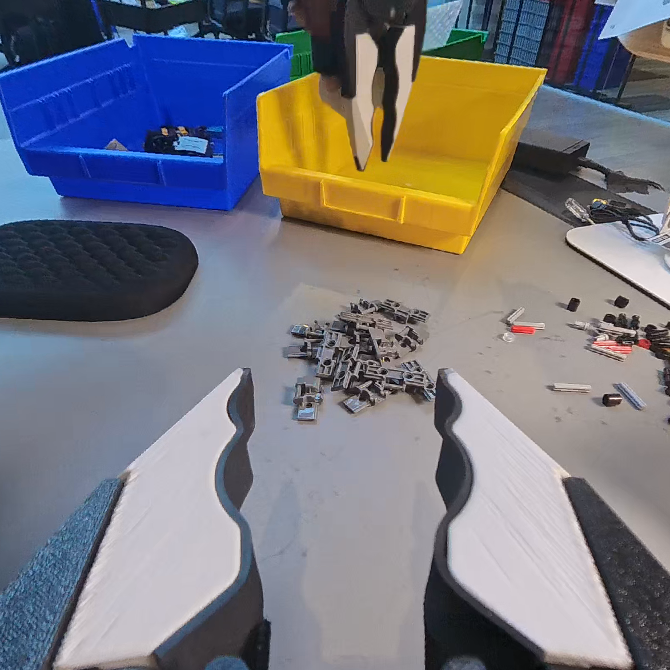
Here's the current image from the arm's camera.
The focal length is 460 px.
- What's the range from the camera to the tabletop at pixel <50, 403>? Use centimetres.
- 27.7 cm.
- Camera distance of the point at <585, 305>? Use centimetres.
- 37.2 cm.
- Find the distance between the grey bricks at pixel <359, 356> and the camera. Use centimetres.
- 31.2 cm.
